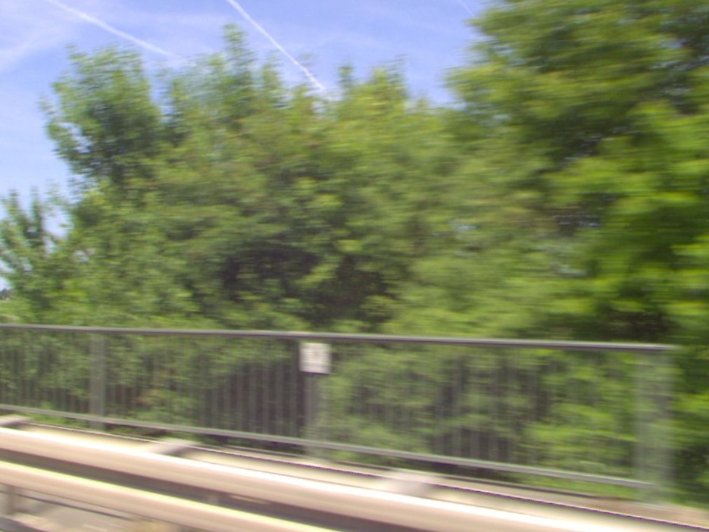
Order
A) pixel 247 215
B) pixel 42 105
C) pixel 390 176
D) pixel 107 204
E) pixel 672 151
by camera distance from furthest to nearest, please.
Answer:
pixel 107 204, pixel 42 105, pixel 247 215, pixel 390 176, pixel 672 151

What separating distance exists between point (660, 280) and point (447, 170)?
2643mm

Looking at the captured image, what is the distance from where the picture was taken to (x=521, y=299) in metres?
7.27

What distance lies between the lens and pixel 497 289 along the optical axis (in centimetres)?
691

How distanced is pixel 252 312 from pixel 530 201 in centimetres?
340

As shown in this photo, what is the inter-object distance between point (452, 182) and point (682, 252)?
239 centimetres

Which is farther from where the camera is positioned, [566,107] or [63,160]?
[63,160]

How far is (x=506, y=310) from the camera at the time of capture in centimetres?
691

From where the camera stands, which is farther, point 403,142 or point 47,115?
point 47,115

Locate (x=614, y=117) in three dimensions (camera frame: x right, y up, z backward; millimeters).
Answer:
(2321, 1281, -6952)

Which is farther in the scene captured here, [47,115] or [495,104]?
[47,115]

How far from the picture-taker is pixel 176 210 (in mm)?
9235

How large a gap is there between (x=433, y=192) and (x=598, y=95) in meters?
1.88

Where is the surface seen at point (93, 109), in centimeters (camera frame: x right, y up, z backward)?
(-373, 215, -1036)

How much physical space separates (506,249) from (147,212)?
5.17 metres

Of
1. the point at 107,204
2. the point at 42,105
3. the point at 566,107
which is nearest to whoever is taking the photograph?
the point at 566,107

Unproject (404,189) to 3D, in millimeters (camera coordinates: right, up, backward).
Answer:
(552, 840, -8632)

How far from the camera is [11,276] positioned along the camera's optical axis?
1095cm

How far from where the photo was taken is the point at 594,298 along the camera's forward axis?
658 cm

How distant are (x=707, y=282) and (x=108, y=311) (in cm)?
726

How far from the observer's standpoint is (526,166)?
7.77 metres

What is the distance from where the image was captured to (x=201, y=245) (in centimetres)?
821

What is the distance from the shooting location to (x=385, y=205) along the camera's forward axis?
8.11 meters
